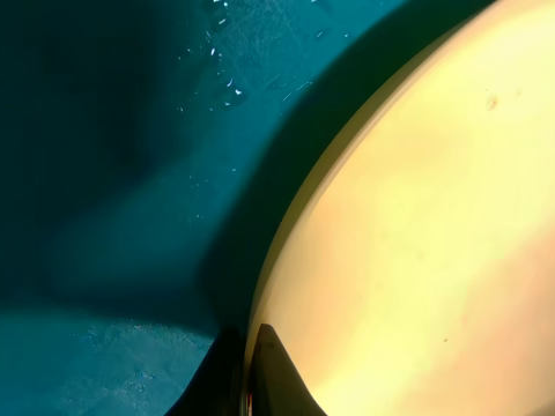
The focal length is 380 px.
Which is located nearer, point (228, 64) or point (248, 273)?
point (228, 64)

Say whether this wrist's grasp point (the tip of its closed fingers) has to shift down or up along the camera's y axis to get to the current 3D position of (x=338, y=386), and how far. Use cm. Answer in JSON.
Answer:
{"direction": "down", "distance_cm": 2.2}

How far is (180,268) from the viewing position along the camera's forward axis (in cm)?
8.9

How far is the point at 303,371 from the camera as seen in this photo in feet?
0.362

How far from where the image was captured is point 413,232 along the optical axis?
0.340 ft

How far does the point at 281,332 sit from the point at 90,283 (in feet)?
0.166

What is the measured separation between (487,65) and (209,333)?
0.095m

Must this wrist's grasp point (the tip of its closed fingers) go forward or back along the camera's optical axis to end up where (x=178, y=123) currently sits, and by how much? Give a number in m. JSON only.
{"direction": "back", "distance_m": 0.019}

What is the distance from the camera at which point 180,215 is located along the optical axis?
84 mm

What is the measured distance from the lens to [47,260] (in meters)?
0.078

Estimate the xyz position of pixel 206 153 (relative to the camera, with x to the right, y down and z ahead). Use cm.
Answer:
(-1.5, -1.2, 8.0)

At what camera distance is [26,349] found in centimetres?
8.4

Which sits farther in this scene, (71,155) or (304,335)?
(304,335)

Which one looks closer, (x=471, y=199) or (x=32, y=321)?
(x=32, y=321)

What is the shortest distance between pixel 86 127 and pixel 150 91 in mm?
15

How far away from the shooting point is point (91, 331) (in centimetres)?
8.8

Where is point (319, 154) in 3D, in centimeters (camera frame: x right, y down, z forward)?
(1.0, -1.2, 8.8)

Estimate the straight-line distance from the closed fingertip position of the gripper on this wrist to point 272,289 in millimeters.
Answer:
15

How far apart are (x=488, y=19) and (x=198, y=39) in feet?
0.212

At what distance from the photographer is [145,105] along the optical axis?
72mm

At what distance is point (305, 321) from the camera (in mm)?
103

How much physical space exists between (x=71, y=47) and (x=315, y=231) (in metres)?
0.065

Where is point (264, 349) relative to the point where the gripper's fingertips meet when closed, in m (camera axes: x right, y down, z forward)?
(0.006, -0.005, -0.018)

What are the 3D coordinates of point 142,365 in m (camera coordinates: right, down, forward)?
(-0.036, 0.042, 0.097)
